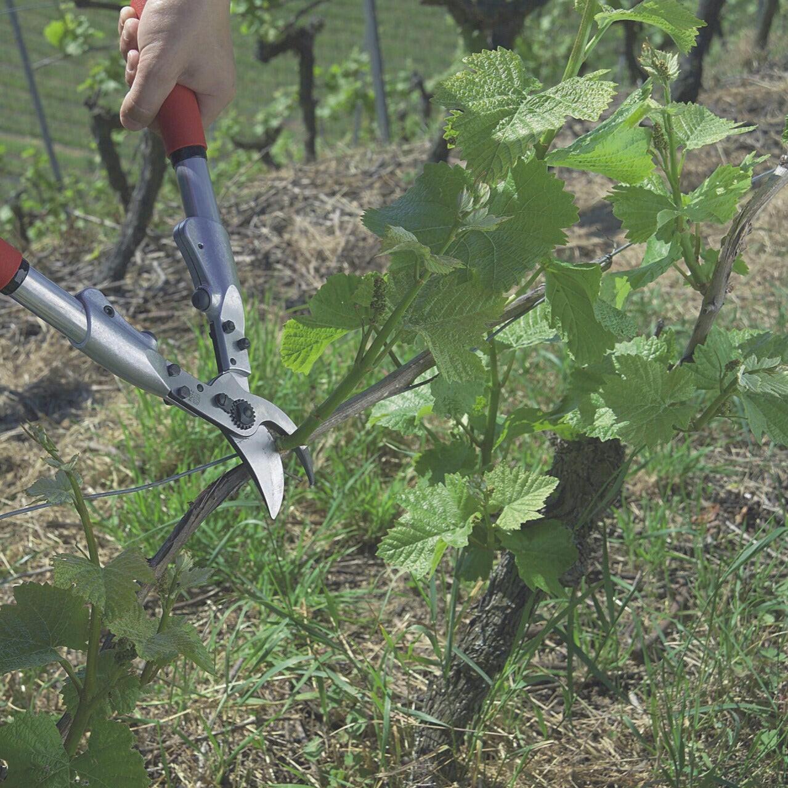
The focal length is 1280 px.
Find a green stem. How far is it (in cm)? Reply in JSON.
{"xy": [92, 636], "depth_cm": 95.6}
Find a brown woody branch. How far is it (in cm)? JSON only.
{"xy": [339, 417], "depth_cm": 101.1}
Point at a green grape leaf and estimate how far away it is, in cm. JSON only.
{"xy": [485, 247], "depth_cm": 100.2}
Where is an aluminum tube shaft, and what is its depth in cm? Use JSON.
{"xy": [52, 305], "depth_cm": 100.2}
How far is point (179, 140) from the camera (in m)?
1.194
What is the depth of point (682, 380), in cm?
105.6
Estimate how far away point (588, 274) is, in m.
1.015
